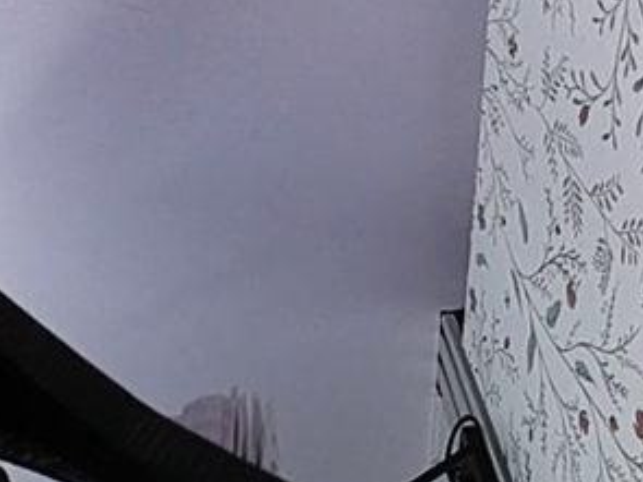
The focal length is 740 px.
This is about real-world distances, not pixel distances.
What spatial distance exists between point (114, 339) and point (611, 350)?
0.43m

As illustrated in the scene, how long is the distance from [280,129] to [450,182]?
0.13 metres

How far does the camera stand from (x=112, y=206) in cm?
53.9

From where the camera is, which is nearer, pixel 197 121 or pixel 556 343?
pixel 556 343

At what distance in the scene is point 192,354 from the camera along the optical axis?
1.986 ft

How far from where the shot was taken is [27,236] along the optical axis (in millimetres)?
545

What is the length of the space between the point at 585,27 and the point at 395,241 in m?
0.30

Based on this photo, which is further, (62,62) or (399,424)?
(399,424)

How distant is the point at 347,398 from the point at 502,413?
0.744 feet

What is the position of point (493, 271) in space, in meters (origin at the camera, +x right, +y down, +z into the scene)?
(0.103, 0.018, 0.439)

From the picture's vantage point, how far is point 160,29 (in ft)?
1.57

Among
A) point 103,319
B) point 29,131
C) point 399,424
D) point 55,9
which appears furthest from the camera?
point 399,424

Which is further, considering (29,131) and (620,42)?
(29,131)

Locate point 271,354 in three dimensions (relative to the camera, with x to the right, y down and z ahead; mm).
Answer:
(-42, 93, 610)

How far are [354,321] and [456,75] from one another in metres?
0.21

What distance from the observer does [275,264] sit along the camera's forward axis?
56.9cm

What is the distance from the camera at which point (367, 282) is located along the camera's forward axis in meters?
0.58

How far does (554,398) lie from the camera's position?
33.9 centimetres

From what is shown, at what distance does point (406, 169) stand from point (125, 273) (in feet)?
0.75

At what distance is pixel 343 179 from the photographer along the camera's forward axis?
1.772 ft

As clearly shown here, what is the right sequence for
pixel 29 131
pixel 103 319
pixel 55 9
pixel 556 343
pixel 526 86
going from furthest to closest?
pixel 103 319, pixel 29 131, pixel 55 9, pixel 526 86, pixel 556 343

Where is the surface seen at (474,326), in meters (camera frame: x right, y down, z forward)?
(0.104, 0.057, 0.496)

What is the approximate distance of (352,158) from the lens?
53.3 centimetres
